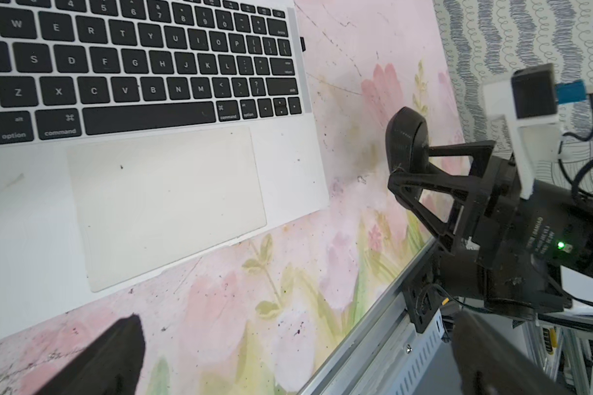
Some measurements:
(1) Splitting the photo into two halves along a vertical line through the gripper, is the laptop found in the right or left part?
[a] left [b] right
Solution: [a]
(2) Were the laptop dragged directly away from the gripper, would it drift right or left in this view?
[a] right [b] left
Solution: [b]
